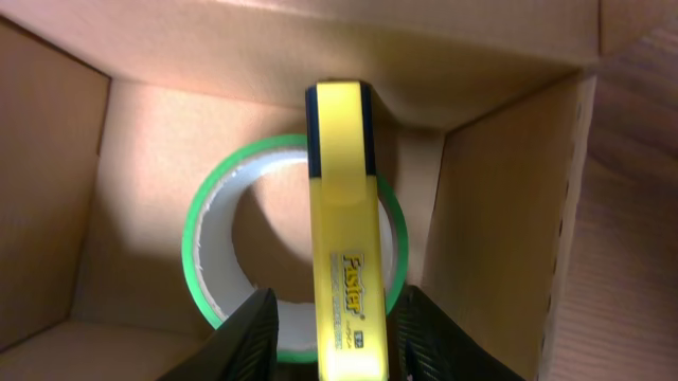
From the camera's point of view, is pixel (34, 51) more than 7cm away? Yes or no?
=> yes
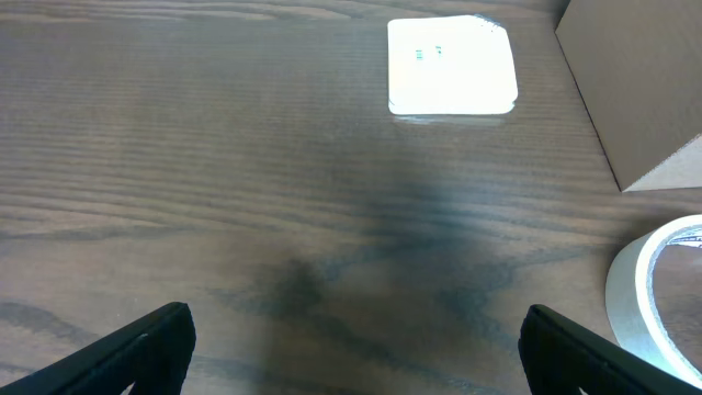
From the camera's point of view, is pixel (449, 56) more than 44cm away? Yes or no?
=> no
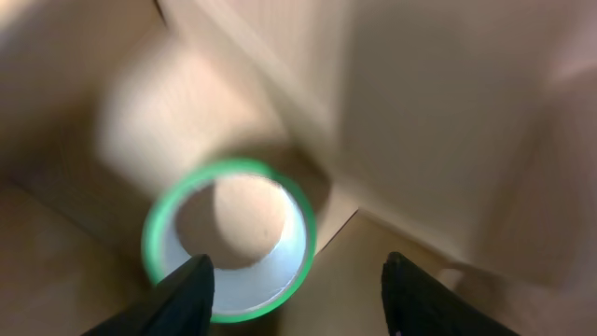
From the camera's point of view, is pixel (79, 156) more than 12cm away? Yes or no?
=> yes
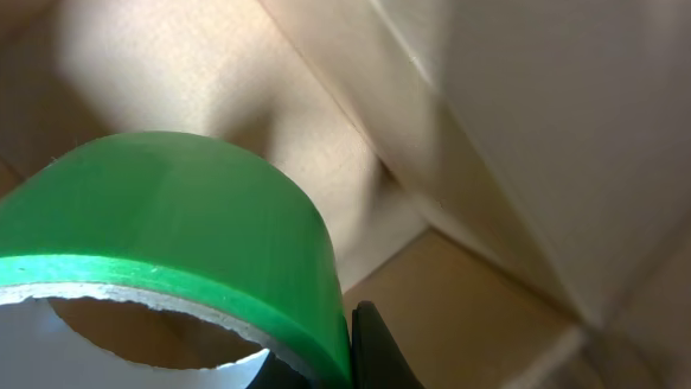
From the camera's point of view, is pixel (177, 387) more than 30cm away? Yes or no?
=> no
